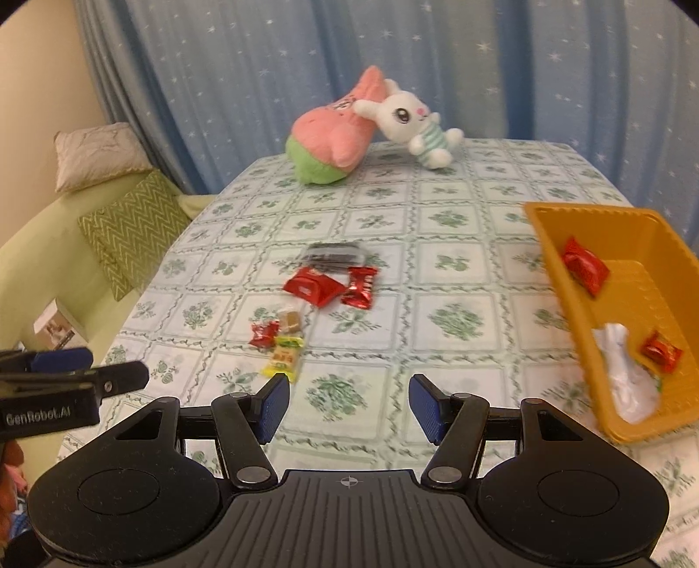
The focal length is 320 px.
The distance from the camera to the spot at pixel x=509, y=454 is 19.0 centimeters.
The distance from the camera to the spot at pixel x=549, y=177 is 46.6 centimeters.
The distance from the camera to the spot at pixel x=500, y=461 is 18.7 centimeters.
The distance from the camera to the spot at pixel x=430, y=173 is 53.0 centimeters.
